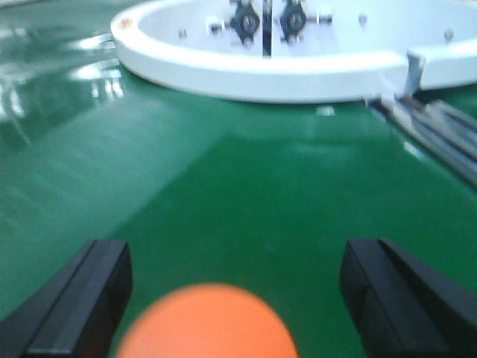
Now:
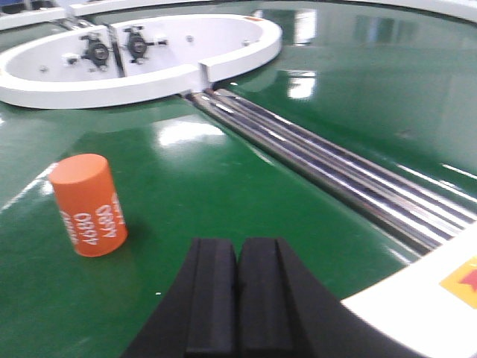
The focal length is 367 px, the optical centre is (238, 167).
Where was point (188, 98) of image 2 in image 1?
[377, 107]
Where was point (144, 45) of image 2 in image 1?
[303, 20]
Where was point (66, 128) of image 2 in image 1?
[192, 123]
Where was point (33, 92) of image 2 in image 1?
[162, 60]
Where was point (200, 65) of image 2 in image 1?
[409, 58]
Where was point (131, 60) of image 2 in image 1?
[281, 39]
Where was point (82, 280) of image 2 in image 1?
out of view
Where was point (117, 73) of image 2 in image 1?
[262, 54]
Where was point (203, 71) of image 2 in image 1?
[409, 69]
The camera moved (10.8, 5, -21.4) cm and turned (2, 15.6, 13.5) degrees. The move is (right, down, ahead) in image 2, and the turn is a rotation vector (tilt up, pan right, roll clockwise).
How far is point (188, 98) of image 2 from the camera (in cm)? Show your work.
Match in image 1: (377, 107)
Lens distortion: small
Without the rotation = (377, 107) rotated by (-2, -15.6, -13.5) degrees = (256, 106)
Parallax in x = 256 - 188 = 68 px
Pixels from centre = 256 - 238 = 18 px
Depth = (focal length * move right - pixels from centre * move ahead) / parallax = (367 * 10.8 - 18 * (-21.4)) / 68 = (3963.6 - (-385.2)) / 68 = 4348.8 / 68 = 64.0 cm
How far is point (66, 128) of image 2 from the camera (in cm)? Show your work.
Match in image 1: (192, 123)
Lens distortion: small
Without the rotation = (192, 123) rotated by (-2, -15.6, -13.5) degrees = (77, 158)
Parallax in y = 158 - 128 = 30 px
Pixels from centre = 158 - 167 = -9 px
Depth = (focal length * move down - pixels from centre * move ahead) / parallax = (367 * 5 - (-9) * (-21.4)) / 30 = (1835 - 192.6) / 30 = 1642.4 / 30 = 54.7 cm
